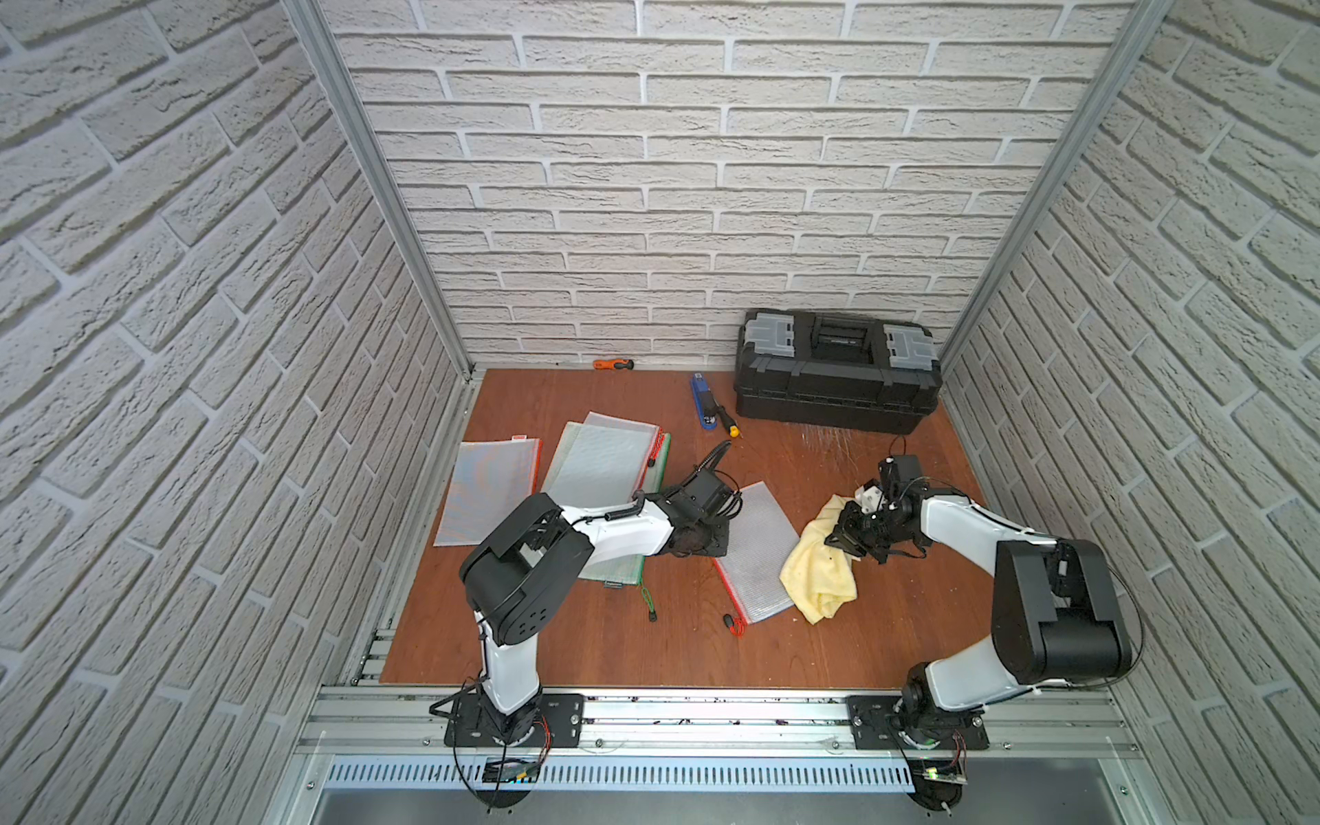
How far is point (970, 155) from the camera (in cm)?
87.7
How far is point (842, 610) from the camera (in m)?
0.87
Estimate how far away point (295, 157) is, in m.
0.71
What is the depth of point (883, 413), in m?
1.02
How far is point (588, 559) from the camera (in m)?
0.50
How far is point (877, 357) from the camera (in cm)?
101.4
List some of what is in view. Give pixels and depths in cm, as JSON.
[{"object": "orange black tool", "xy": [597, 364], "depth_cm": 123.7}, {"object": "aluminium front rail", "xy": [1086, 723], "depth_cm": 76.9}, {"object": "yellow black screwdriver", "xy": [733, 428], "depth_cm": 109.3}, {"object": "black plastic toolbox", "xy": [795, 366], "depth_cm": 100.3}, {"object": "blue utility knife", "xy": [705, 400], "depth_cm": 115.8}]
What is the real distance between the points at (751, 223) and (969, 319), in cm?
55.0
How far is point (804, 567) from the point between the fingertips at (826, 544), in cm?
6.0
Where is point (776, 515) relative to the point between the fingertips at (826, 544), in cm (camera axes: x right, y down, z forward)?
-7.9, -4.1, 6.7
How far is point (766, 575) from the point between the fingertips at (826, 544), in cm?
12.7
